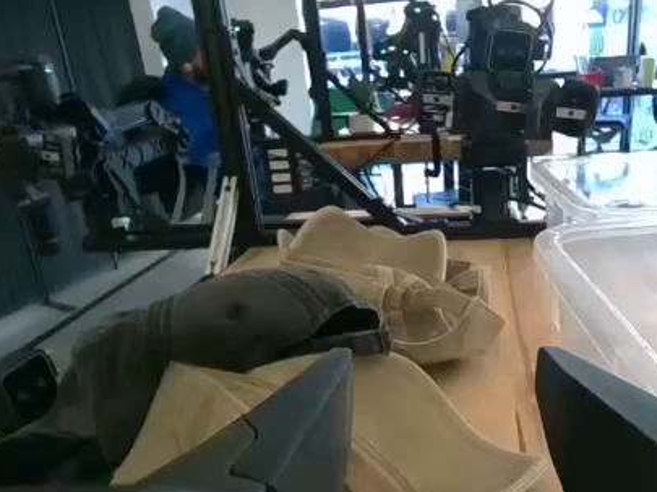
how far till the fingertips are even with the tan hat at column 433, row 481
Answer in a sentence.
Only counting the approach direction, the tan hat at column 433, row 481 is forward of the fingertip plane by 0.162 meters.
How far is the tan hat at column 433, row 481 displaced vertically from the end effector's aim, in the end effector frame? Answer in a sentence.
The TCP, moving up or down in the tool frame to center on the tan hat at column 433, row 481, needs to go 0.164 meters down.
